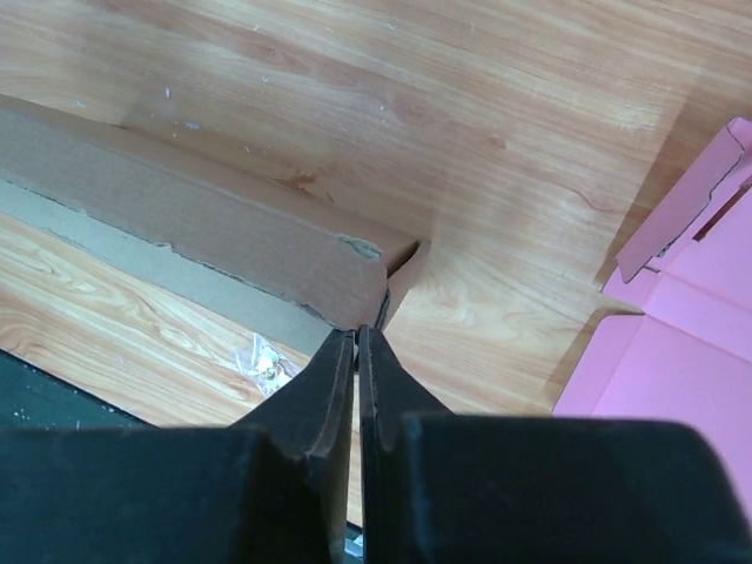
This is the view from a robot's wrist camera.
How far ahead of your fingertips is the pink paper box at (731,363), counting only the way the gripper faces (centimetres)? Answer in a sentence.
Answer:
Measured along the approach axis, the fingertips are short of the pink paper box at (731,363) by 5.0 cm.
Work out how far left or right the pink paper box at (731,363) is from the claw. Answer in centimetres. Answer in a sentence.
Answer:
Centering the tool tip on the pink paper box at (731,363) calls for a sideways translation of 20.0 cm right.
